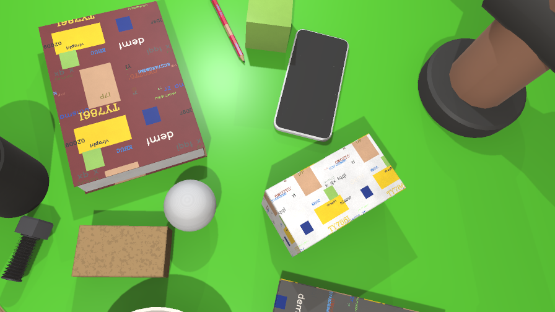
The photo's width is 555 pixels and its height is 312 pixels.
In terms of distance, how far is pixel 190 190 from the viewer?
40.9 centimetres

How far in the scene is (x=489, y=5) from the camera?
387mm

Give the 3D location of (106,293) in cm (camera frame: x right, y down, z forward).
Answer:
(-18.4, 14.8, 42.0)

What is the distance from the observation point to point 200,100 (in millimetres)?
503

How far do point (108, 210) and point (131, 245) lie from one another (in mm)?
67

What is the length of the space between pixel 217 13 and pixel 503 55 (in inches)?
14.16

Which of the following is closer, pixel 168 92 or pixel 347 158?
pixel 347 158

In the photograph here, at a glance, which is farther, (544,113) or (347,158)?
(544,113)

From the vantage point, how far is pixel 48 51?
0.467 meters

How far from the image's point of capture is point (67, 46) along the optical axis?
1.548 ft

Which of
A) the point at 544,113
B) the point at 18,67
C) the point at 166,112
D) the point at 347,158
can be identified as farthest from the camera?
the point at 544,113

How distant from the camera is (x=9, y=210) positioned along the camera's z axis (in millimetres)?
410

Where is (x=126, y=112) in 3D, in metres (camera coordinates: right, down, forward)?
(-0.175, -0.051, 0.452)

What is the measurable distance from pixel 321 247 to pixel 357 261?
4.6 cm

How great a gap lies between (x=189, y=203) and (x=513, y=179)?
41.5 cm

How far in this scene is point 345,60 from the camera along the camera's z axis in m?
0.536

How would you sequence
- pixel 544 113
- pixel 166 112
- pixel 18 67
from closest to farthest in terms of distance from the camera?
pixel 166 112
pixel 18 67
pixel 544 113

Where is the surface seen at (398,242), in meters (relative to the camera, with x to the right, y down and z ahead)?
(0.145, 0.104, 0.469)

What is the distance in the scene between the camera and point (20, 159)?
0.395 m

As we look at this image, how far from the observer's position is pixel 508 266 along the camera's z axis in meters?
0.473

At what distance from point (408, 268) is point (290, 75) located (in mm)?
283

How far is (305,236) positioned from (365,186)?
85 millimetres
